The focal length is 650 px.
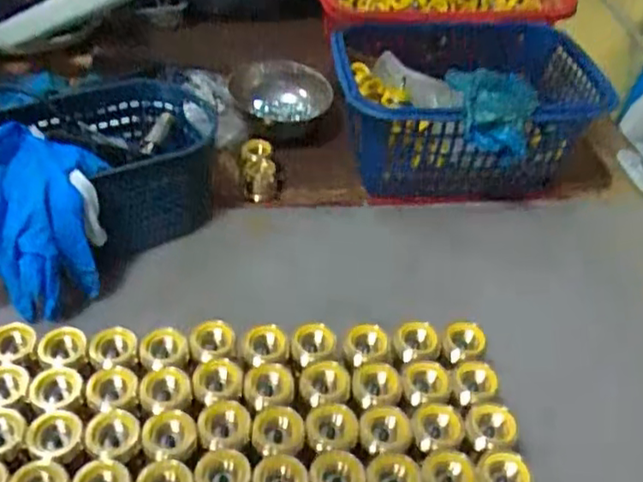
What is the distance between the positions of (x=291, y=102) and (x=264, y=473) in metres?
0.481

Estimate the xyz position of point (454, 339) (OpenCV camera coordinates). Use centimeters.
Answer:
(9.1, 6.8, 44.8)

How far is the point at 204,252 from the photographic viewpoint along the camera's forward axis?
0.573 m

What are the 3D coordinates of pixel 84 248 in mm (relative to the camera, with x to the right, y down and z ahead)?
(-181, 6, 486)

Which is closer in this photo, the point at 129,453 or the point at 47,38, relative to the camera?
the point at 129,453

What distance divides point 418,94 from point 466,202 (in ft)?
0.382

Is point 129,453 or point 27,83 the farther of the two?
point 27,83

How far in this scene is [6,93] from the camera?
73.4 cm

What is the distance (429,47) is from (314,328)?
0.473 m

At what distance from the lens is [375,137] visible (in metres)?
0.606

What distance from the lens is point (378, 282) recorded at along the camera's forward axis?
1.972ft

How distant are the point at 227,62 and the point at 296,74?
110 mm

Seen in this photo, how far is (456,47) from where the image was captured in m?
0.769

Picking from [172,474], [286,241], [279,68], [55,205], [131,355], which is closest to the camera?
[172,474]

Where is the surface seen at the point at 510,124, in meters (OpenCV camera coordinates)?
(0.161, -0.099, 0.560)

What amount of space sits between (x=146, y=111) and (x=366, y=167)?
0.740 ft

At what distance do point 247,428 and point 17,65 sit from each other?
1.909 feet

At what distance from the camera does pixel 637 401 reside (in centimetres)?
43.4

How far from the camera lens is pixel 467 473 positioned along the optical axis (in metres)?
0.363

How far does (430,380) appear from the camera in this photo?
1.398ft

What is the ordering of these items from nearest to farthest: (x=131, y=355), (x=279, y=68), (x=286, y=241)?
(x=131, y=355) < (x=286, y=241) < (x=279, y=68)

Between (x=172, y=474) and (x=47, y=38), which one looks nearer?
(x=172, y=474)

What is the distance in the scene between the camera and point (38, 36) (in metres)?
0.764
